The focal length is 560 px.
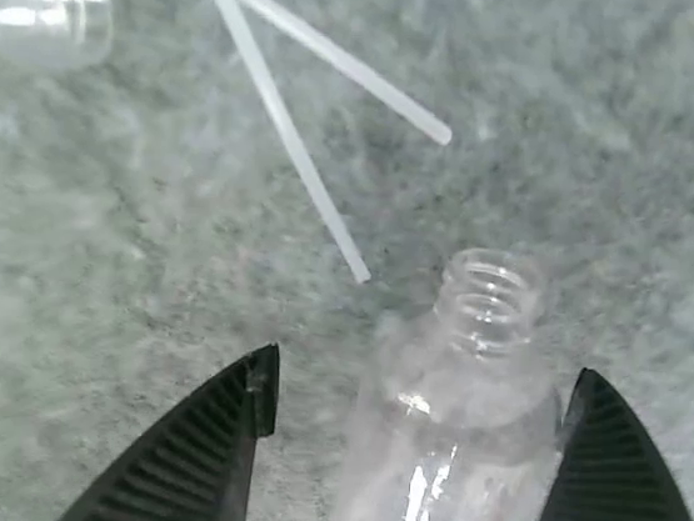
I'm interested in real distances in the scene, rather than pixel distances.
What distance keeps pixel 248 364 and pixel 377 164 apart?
52 mm

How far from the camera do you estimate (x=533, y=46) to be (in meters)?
0.111

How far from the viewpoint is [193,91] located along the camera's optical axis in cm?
11.8

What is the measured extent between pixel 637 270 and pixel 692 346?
0.026 m

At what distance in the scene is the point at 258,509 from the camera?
6.60 inches

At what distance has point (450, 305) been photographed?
135mm

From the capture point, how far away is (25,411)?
6.19 inches

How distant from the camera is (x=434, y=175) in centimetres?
12.2

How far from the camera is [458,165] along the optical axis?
0.397 feet

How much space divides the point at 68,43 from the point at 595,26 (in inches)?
4.09

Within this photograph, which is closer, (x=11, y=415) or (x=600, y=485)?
(x=600, y=485)

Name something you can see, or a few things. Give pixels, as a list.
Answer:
- clear open-necked bottle [470, 389]

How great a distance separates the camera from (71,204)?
13.0 cm

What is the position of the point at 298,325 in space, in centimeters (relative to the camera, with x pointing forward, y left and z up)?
(14.0, 1.2, -1.6)

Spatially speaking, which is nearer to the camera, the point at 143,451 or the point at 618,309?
the point at 143,451

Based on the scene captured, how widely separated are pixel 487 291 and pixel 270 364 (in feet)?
0.174

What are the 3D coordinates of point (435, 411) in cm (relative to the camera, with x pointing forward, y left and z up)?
(14.7, -2.3, -4.0)

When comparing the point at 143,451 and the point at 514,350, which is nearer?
the point at 143,451
